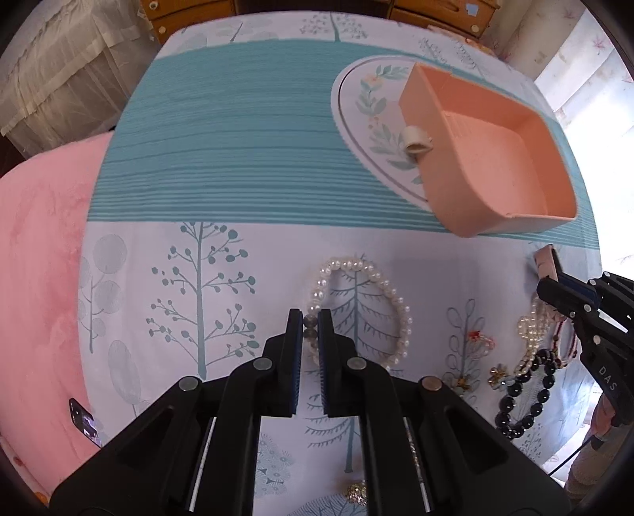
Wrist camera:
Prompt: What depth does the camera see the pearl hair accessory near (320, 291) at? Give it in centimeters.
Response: 14.5

